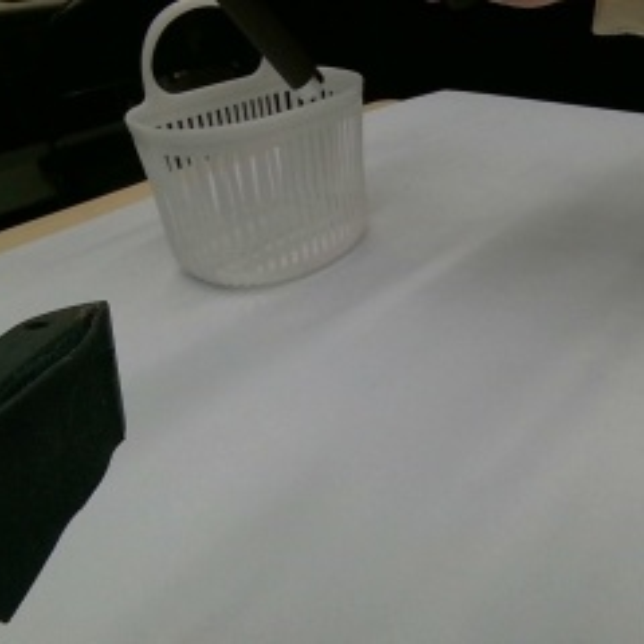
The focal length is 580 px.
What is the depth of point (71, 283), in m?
0.36
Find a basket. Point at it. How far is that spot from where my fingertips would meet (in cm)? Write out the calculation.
Where the fingertips would meet: at (414, 361), depth ≈ 11.4 cm
Basket: at (248, 148), depth ≈ 29.1 cm
Ahead = object depth − fingertip depth = 29.1 − 11.4 = 17.7 cm
Right of the fingertips ≈ -6.8 cm
Down from the fingertips ≈ -9.4 cm
Total distance = √(ahead² + right² + down²) = √(17.7² + (-6.8)² + (-9.4)²) = 21.2 cm
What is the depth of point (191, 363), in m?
0.28
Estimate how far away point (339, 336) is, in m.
0.29
